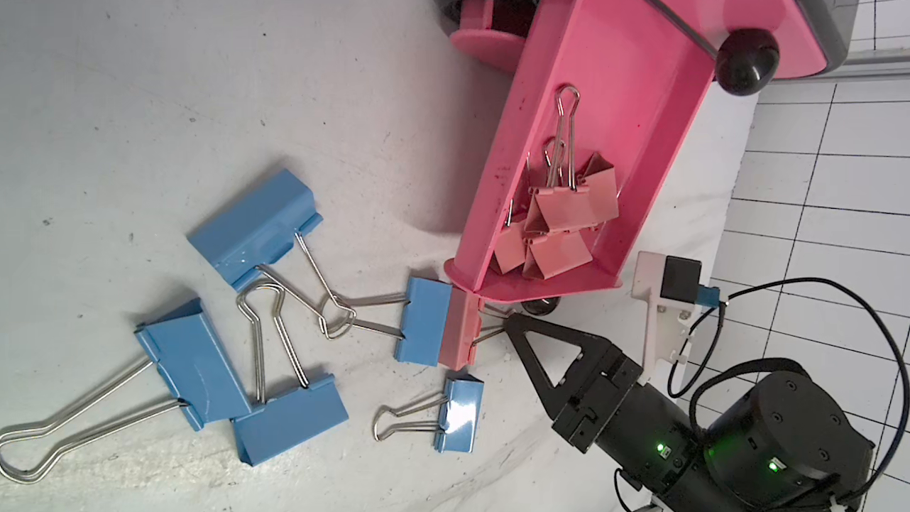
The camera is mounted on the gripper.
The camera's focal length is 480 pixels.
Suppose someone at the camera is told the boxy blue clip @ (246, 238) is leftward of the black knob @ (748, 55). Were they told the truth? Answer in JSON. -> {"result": "yes"}
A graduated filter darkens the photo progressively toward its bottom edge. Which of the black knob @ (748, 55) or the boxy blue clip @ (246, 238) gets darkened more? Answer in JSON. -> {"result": "the boxy blue clip"}
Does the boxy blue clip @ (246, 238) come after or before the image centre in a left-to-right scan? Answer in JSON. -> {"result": "before"}
